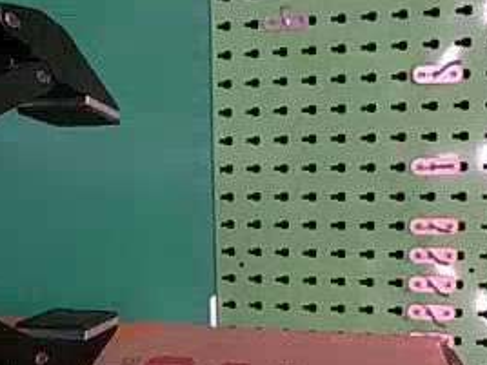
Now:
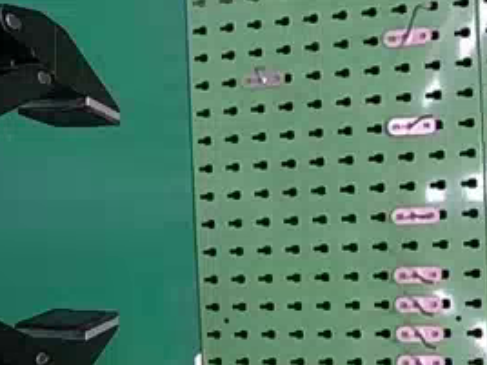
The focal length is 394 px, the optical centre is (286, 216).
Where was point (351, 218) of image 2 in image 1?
[370, 167]
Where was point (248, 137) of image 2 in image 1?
[269, 81]
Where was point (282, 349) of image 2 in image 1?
[295, 294]
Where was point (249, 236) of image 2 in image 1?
[267, 183]
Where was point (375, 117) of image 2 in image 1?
[400, 63]
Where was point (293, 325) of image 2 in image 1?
[307, 272]
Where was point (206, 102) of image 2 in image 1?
[227, 43]
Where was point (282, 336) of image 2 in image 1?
[296, 282]
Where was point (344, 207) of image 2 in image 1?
[363, 156]
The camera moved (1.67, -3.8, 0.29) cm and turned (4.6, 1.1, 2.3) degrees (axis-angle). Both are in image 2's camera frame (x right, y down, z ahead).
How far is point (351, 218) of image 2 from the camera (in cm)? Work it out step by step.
Same point in image 1: (370, 167)
Lens distortion: small
Corrected for the turn = (370, 167) rotated by (-4.6, -1.1, -2.3) degrees = (360, 196)
Disparity in y = 196 - 218 = -22 px
Pixels from centre = 196 - 216 = -20 px
Depth = (focal length * move down - pixels from centre * move ahead) / disparity = (394 * (-3.8) - (-20) * 0.29) / (-22) = (-1497.2 - (-5.8)) / (-22) = -1491.4 / (-22) = 67.8 cm
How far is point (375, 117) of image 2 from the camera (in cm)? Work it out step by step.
Same point in image 1: (400, 63)
Lens distortion: small
Corrected for the turn = (400, 63) rotated by (-4.6, -1.1, -2.3) degrees = (383, 95)
Disparity in y = 95 - 117 = -22 px
Pixels from centre = 95 - 216 = -121 px
Depth = (focal length * move down - pixels from centre * move ahead) / disparity = (394 * (-3.8) - (-121) * 0.29) / (-22) = (-1497.2 - (-35.09)) / (-22) = -1462.11 / (-22) = 66.5 cm
